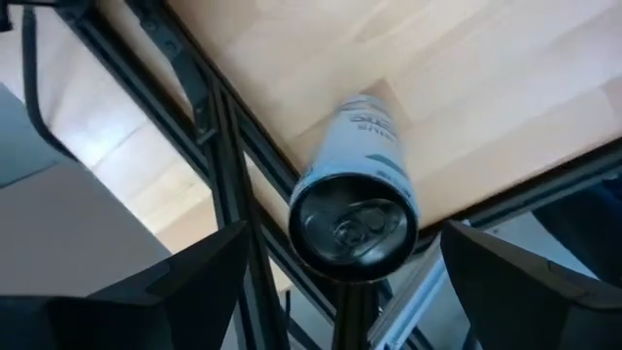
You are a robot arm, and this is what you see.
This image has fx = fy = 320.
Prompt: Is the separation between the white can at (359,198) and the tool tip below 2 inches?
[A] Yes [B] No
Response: [A]

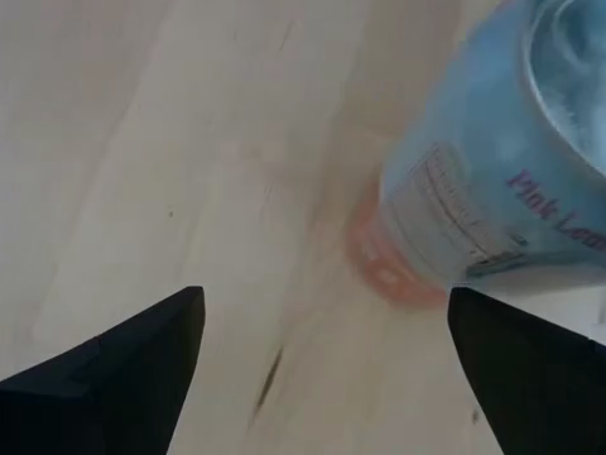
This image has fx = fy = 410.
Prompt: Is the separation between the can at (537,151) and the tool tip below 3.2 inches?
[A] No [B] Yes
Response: [B]

